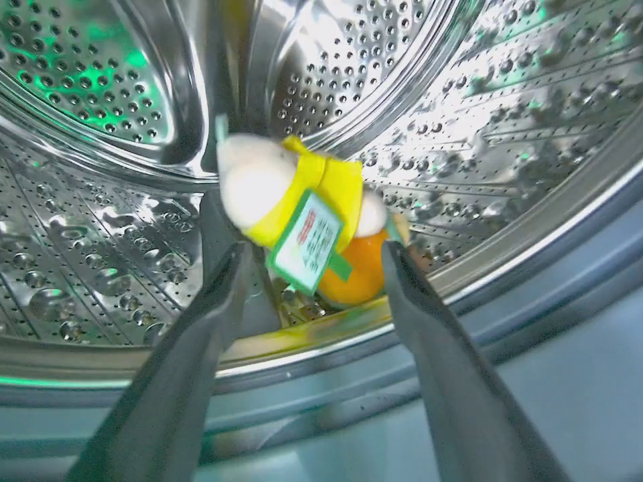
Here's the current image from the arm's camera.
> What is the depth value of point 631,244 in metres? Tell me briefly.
Somewhere near 0.119m.
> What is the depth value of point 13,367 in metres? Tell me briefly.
Somewhere near 0.112m.
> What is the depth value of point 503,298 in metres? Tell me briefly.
Somewhere near 0.143m.
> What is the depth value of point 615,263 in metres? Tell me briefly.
Somewhere near 0.122m.
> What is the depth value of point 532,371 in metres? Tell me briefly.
Somewhere near 0.126m.
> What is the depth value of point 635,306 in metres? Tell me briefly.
Somewhere near 0.113m.
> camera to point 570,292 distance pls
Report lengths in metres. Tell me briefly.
Close to 0.130m.
